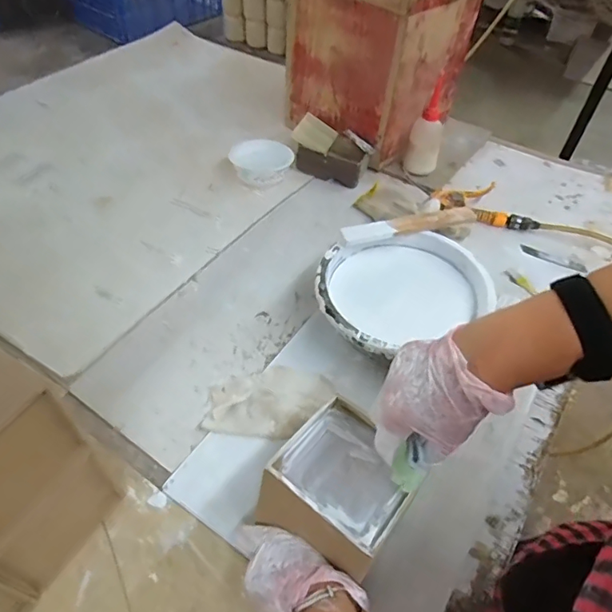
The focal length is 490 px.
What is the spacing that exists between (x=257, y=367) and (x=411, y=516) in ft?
0.851

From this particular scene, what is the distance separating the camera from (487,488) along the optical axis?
0.536m

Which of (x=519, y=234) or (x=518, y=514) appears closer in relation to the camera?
(x=518, y=514)

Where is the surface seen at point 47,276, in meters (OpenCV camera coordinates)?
(-0.356, -0.041, 0.669)

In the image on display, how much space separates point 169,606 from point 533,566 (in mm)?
320

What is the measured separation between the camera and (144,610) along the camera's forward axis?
17.59 inches

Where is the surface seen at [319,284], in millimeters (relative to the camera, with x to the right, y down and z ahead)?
(17, -28, 615)

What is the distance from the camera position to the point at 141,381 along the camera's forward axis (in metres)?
0.608

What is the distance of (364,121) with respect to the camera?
2.981 feet

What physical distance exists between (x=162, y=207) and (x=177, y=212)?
3.0cm

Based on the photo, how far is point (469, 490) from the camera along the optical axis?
1.756 feet

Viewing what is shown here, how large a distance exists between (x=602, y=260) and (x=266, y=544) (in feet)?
2.240

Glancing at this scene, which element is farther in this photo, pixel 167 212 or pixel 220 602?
pixel 167 212

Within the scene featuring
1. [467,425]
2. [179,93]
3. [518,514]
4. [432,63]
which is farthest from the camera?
[179,93]

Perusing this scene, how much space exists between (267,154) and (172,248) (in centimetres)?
26.4

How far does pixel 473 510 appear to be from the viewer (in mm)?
522

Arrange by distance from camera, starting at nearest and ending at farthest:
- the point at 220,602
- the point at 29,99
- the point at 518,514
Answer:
the point at 220,602 → the point at 518,514 → the point at 29,99

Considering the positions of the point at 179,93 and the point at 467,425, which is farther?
the point at 179,93

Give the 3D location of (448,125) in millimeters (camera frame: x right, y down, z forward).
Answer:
(308, -390, 1048)

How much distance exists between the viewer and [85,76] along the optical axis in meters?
1.082

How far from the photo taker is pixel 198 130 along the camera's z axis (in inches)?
43.01

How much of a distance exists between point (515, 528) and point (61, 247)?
0.696 metres

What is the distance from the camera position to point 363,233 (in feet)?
2.177
